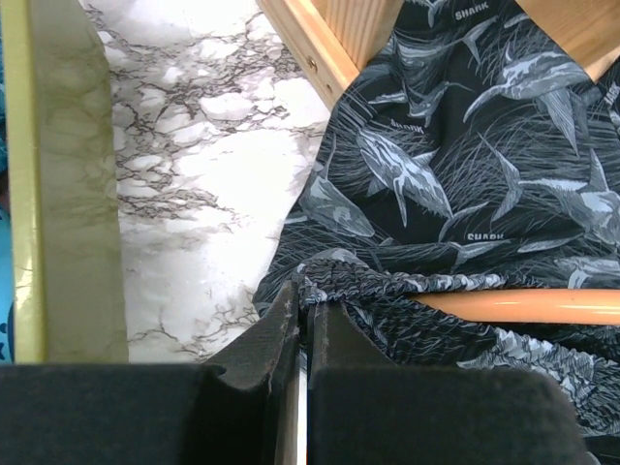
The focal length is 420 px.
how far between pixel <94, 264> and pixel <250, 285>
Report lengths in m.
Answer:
0.120 m
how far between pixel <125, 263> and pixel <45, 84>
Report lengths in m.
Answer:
0.168 m
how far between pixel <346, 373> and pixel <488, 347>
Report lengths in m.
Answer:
0.125 m
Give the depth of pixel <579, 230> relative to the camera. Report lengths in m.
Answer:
0.298 m
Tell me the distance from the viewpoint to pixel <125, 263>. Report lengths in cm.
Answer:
31.3 cm
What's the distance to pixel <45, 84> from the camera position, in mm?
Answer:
169 mm
